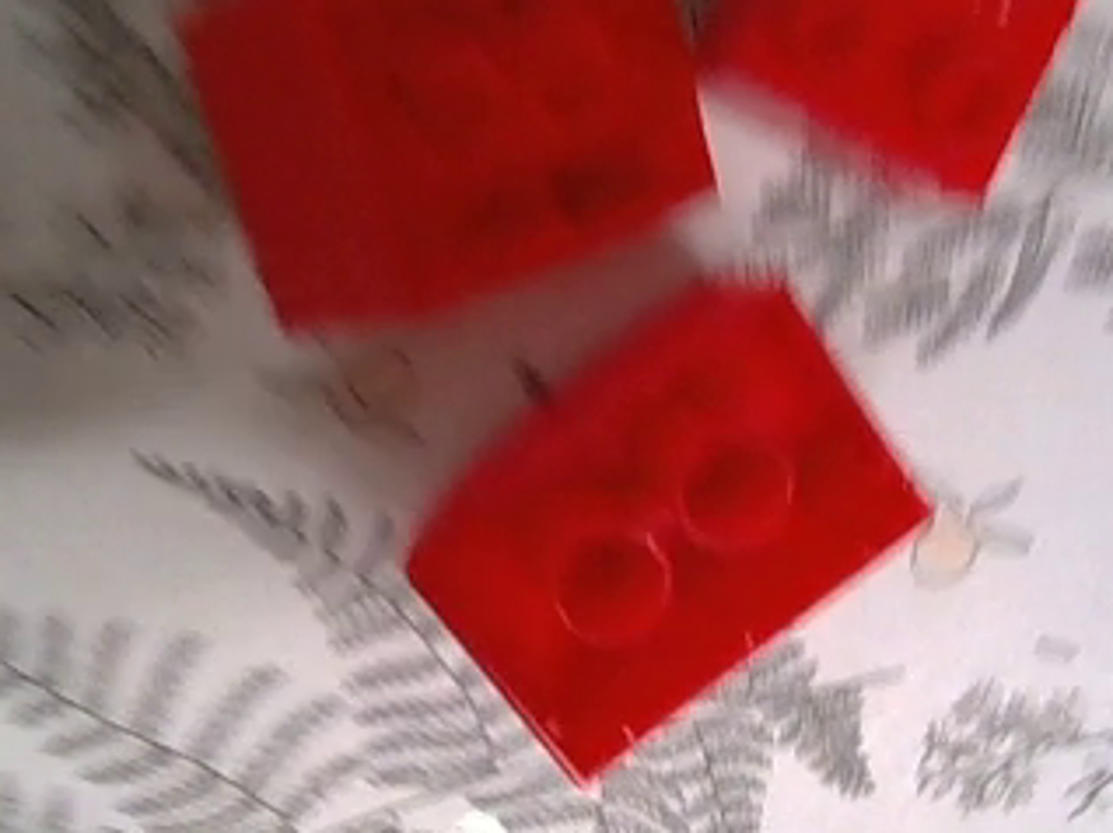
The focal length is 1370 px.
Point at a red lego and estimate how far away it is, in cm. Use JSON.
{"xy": [705, 484], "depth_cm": 14.1}
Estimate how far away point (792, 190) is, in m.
0.157
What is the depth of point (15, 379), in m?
0.147
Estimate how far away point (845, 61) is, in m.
0.135
